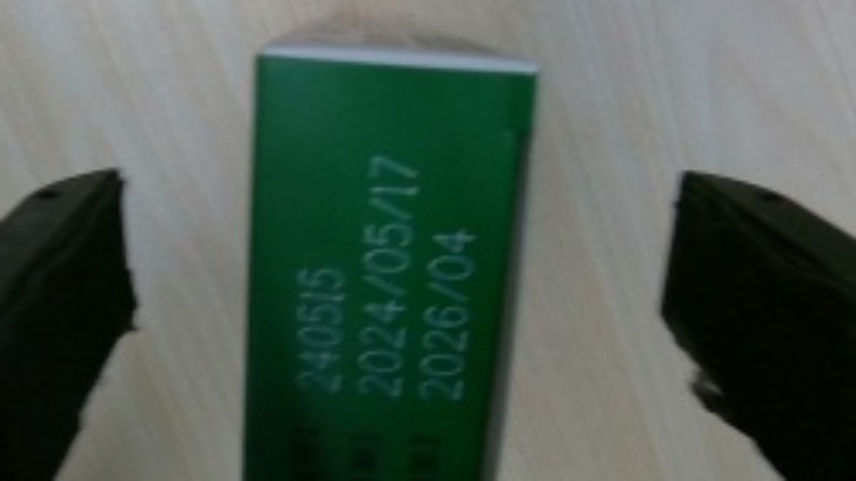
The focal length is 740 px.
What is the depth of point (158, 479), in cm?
23.9
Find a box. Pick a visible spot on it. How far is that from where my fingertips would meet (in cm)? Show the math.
Where the fingertips would meet: pixel (391, 209), depth ≈ 11.2 cm
Box: pixel (390, 107), depth ≈ 8.9 cm
Forward = object depth − fingertip depth = 8.9 − 11.2 = -2.3 cm
Right of the fingertips ≈ -0.2 cm
Down from the fingertips ≈ -1.4 cm
Straight-line distance = √(forward² + right² + down²) = √((-2.3)² + (-0.2)² + (-1.4)²) = 2.7 cm
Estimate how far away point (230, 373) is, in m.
0.232
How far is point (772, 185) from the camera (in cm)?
22.0
